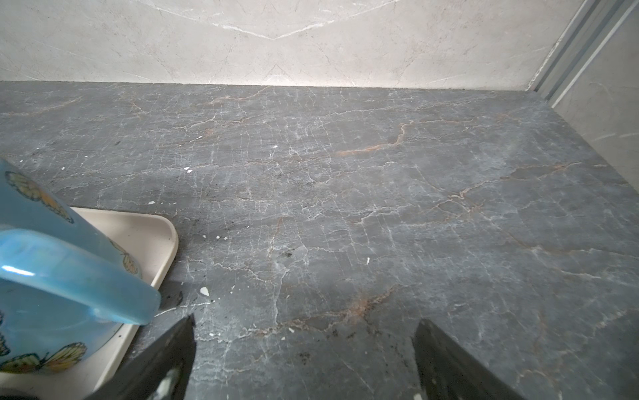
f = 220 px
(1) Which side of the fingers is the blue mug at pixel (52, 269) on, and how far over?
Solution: left: 10.7 cm
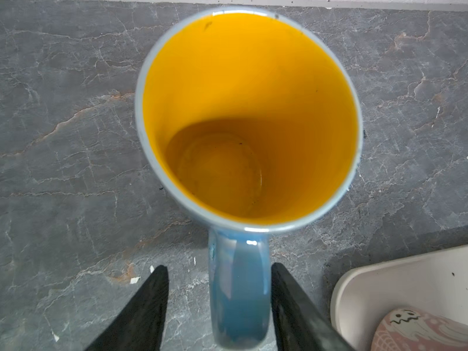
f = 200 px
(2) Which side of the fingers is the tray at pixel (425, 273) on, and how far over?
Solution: right: 18.5 cm
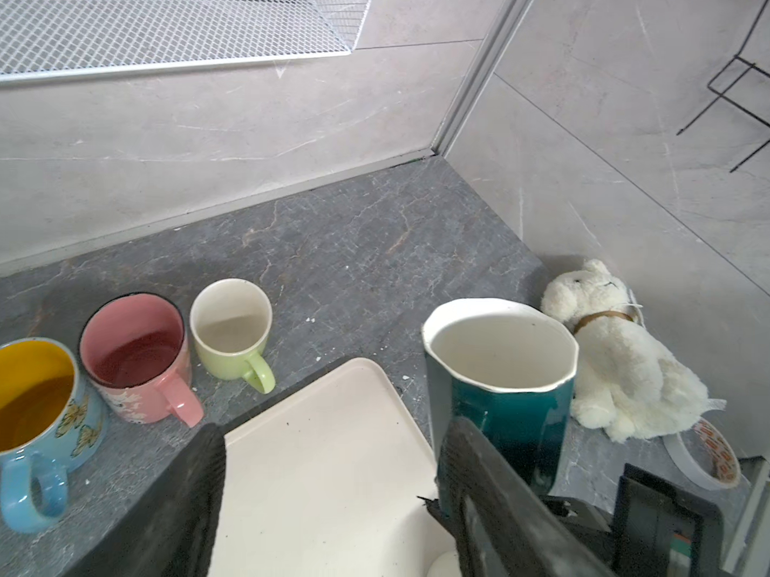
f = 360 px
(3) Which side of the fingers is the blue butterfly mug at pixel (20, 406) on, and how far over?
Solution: left: 29.7 cm
